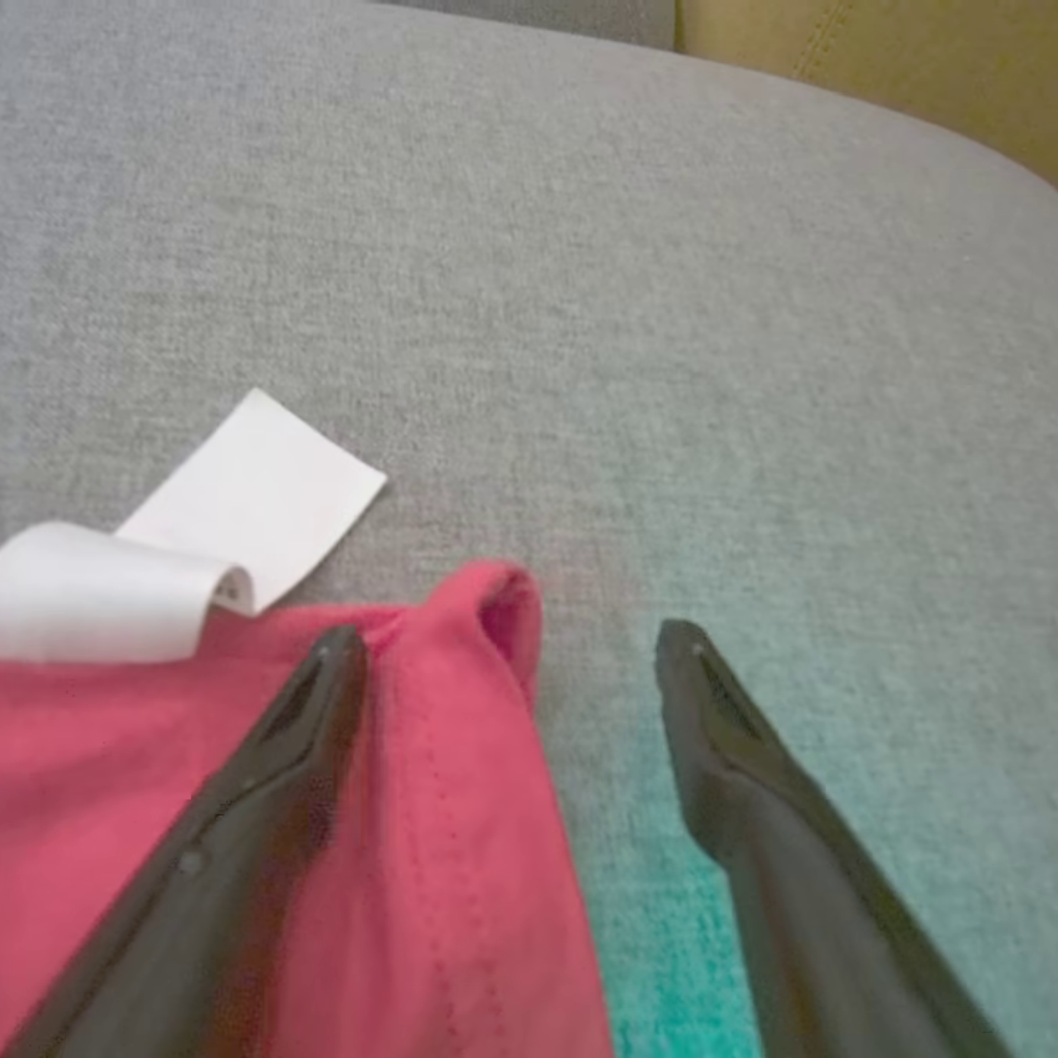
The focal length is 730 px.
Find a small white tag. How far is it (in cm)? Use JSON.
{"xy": [174, 565], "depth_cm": 8.8}
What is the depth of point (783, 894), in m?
0.065
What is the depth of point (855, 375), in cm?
15.5
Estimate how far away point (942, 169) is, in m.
0.217
